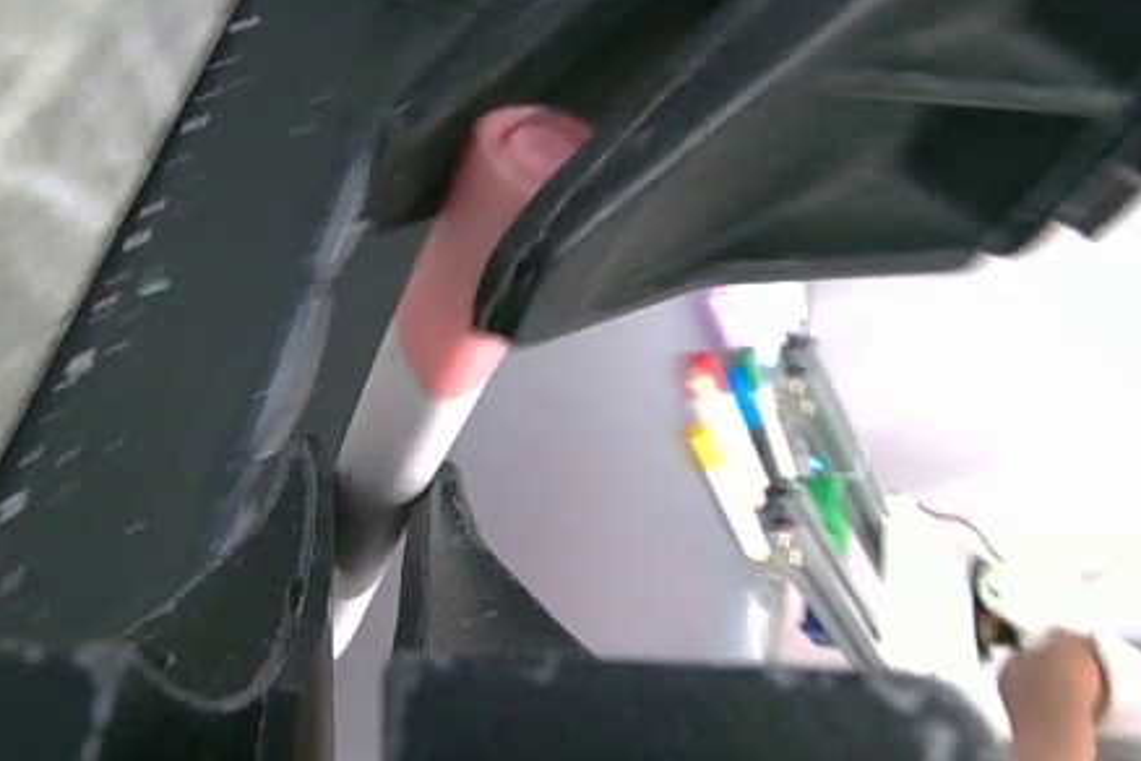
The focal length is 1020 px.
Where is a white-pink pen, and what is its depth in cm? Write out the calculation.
Position in the image: (438, 360)
Edge pixels: (377, 353), (478, 395)
Apparent size = √((478 - 377)² + (395 - 353)²) = 109 px
True size ≈ 1.2 cm
Distance = focal length · true size / apparent size = 1020 · 1.2 / 109 = 11.2 cm
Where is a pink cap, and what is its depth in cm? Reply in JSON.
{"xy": [519, 144], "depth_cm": 8.8}
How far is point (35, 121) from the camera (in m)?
0.248
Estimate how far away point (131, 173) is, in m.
0.271
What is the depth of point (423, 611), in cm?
8.8
